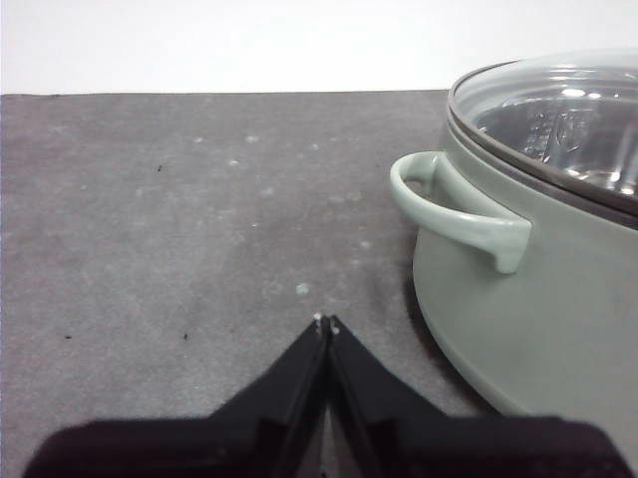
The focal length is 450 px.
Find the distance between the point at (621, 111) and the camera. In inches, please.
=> About 12.3 in
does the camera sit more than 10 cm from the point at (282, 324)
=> Yes
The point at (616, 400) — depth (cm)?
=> About 16.8 cm
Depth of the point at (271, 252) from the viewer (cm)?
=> About 36.3 cm
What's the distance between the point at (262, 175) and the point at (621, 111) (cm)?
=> About 31.9 cm
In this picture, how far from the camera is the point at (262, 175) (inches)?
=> About 18.9 in
